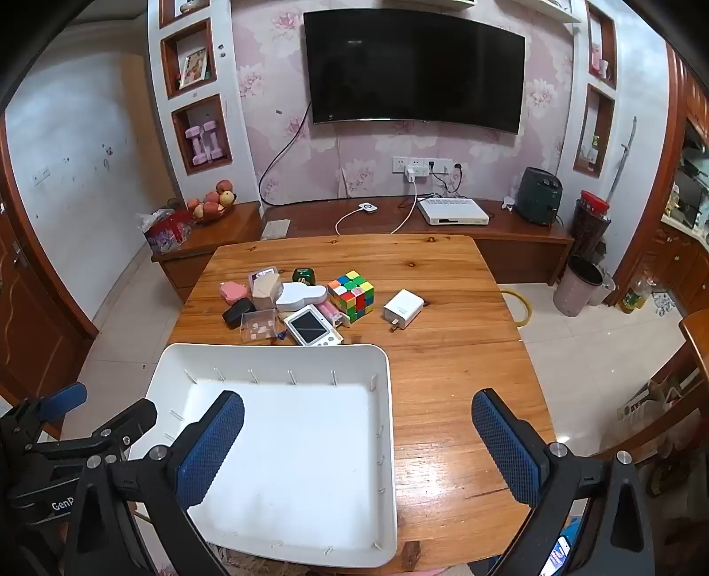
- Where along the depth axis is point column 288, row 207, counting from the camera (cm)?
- About 139.9 centimeters
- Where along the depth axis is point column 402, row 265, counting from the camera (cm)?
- About 55.0 centimeters
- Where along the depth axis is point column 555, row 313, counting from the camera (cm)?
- About 127.3 centimeters
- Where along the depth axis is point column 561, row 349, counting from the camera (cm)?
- About 111.1 centimeters
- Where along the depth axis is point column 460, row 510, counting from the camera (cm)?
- About 24.3 centimeters
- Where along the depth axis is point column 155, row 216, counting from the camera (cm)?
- About 87.9 centimeters
